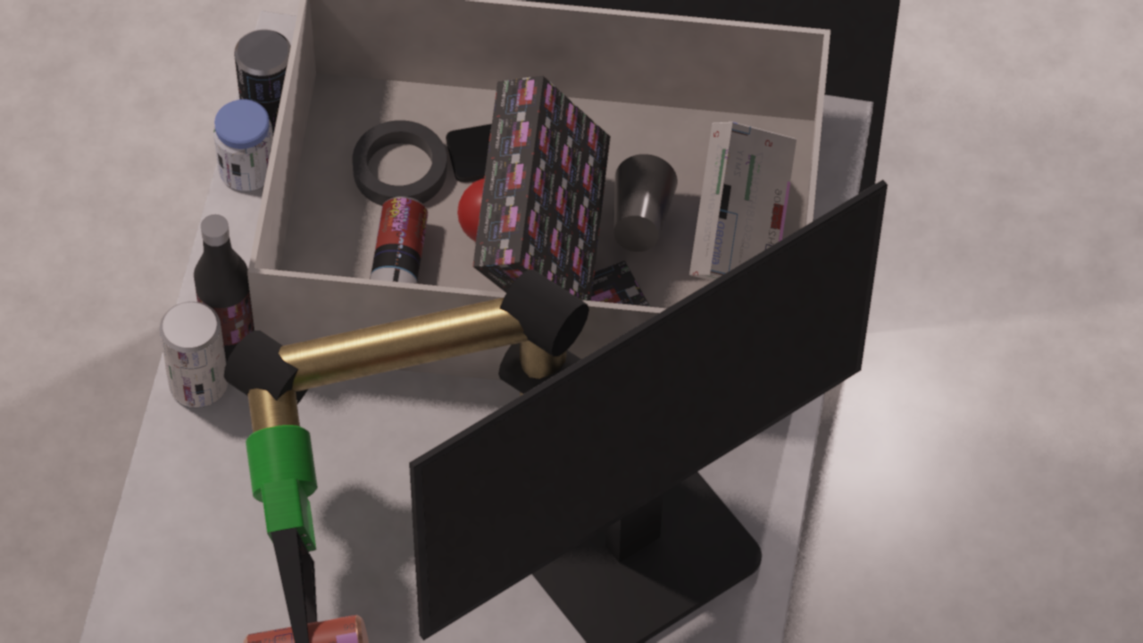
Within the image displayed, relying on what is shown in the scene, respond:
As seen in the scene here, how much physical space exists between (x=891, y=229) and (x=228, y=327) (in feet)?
4.89

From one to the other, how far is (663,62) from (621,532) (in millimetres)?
614

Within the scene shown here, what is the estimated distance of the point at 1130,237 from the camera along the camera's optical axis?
5169 mm

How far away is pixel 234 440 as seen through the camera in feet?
12.99

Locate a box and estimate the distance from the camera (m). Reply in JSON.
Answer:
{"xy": [541, 188], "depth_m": 3.918}

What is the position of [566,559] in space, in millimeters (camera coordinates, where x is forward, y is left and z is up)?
(3870, 5, -256)

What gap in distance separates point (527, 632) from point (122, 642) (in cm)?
43.0

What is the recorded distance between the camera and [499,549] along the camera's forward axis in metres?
3.64

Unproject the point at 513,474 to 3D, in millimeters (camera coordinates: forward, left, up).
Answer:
(3529, 57, -150)

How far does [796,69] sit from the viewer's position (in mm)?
4115

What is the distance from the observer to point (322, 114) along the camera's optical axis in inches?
165.14

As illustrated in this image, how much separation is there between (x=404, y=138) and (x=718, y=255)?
1.440ft

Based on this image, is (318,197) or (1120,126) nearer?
(318,197)

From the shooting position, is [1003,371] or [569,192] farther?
[1003,371]

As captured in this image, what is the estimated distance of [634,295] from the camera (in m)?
4.03

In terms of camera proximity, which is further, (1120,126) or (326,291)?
(1120,126)

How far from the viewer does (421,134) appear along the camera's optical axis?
415.1 centimetres

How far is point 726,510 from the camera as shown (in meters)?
3.90
